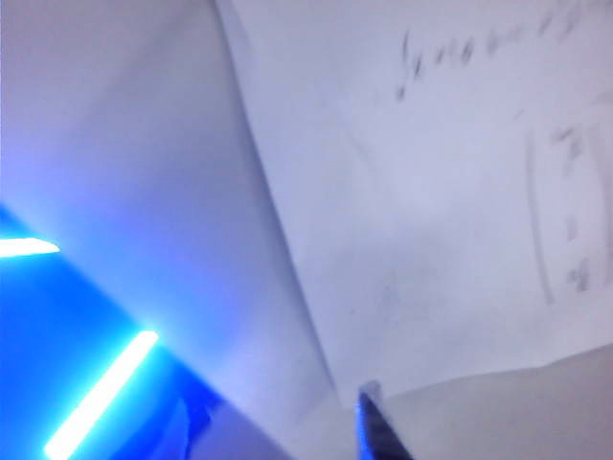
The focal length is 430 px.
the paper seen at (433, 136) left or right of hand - right
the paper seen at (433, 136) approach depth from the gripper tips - 5.7 centimetres
